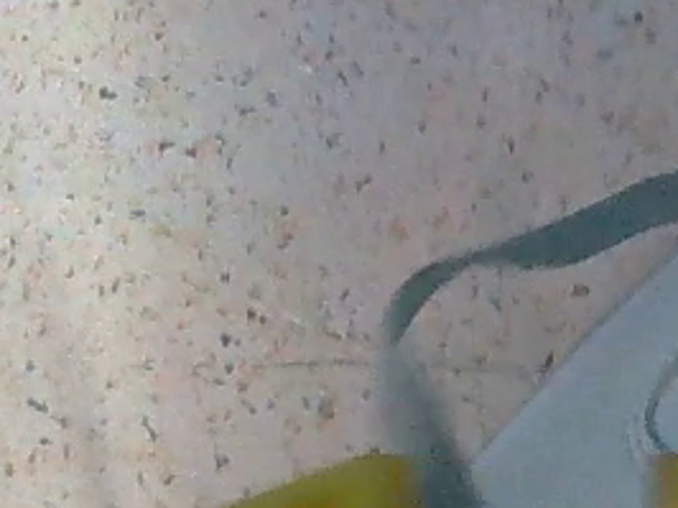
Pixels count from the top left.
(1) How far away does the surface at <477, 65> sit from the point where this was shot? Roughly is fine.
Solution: Approximately 21cm.
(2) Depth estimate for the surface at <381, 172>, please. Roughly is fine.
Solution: Approximately 22cm.
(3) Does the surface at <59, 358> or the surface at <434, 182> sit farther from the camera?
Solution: The surface at <59, 358>.
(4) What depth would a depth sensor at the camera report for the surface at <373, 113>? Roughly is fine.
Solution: Approximately 22cm.
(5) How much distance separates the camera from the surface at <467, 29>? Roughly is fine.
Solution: Approximately 22cm.
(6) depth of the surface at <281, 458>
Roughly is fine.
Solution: Approximately 22cm.
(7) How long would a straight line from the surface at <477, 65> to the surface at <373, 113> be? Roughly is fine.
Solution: Approximately 3cm.
